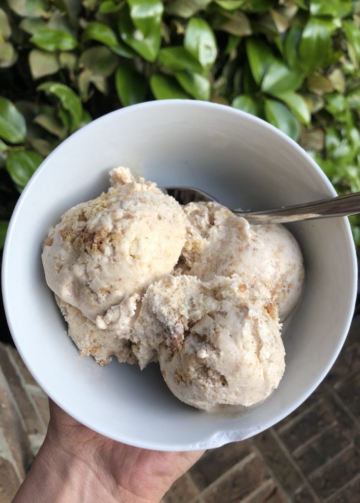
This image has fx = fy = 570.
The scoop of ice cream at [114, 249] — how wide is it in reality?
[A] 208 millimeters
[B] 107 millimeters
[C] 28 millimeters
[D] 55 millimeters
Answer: D
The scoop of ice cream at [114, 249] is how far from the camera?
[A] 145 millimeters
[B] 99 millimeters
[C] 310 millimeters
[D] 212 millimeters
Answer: D
